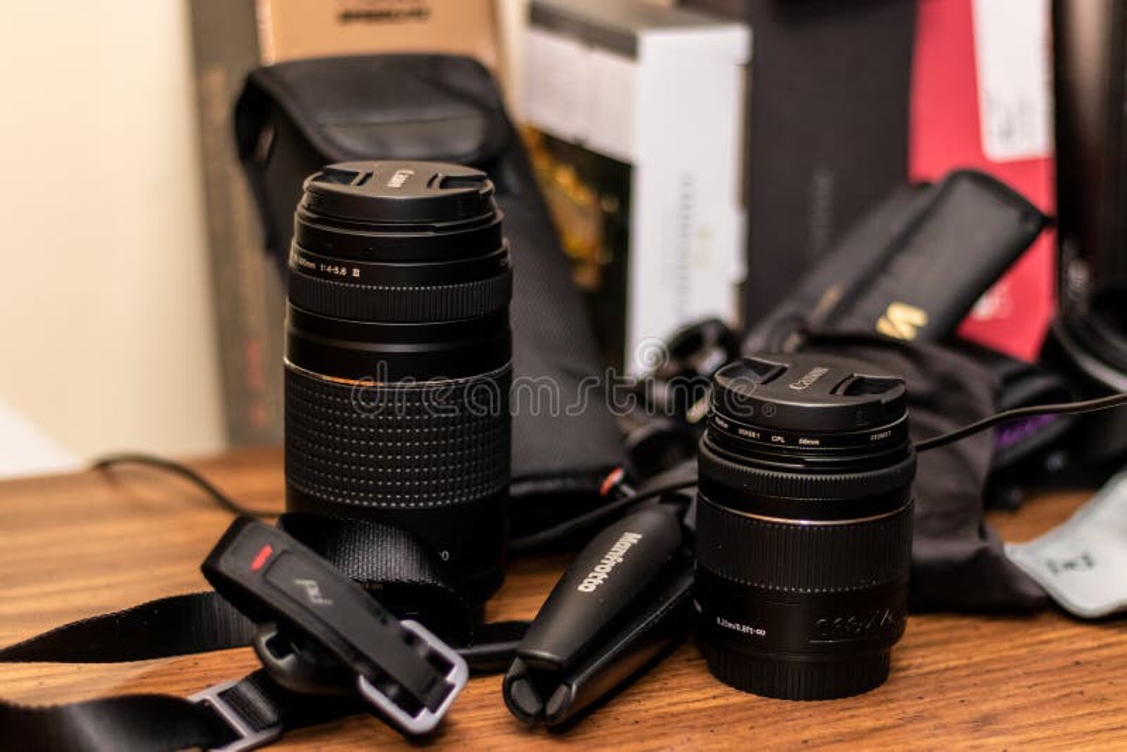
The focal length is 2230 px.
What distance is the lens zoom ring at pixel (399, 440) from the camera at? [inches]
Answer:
Approximately 27.4 in.
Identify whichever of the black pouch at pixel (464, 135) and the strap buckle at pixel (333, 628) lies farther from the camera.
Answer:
The black pouch.
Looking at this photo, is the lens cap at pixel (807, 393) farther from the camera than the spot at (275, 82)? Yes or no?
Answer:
No.
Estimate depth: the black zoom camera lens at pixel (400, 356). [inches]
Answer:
Approximately 27.1 in.
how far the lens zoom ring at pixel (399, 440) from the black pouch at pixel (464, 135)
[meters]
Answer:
Approximately 0.167 m.
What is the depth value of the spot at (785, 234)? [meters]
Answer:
Approximately 0.948 m.
